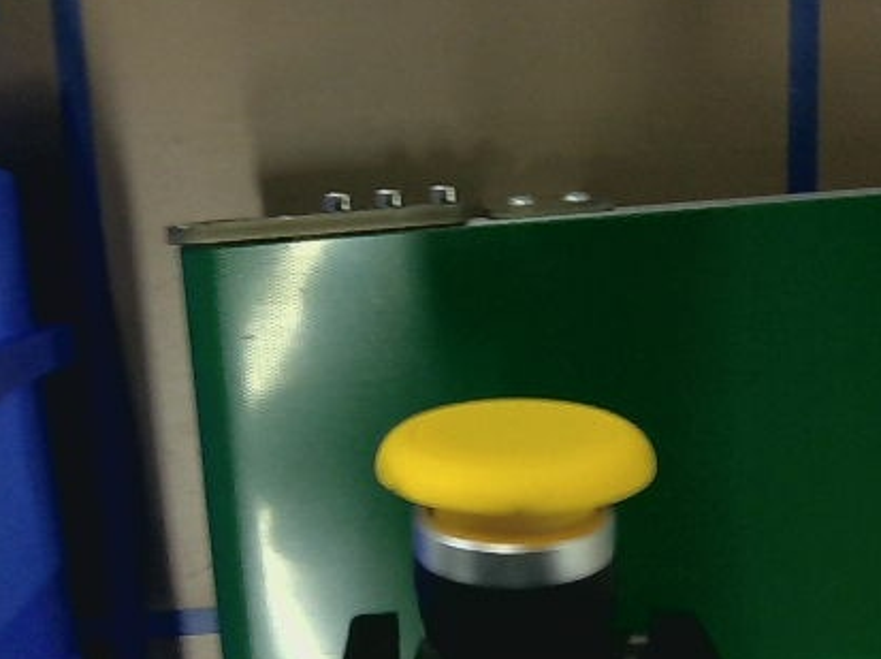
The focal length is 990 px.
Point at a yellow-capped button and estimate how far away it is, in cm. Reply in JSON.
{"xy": [510, 465], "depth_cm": 14.3}
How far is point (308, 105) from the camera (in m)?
0.302
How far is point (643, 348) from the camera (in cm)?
24.4
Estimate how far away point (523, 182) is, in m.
0.307
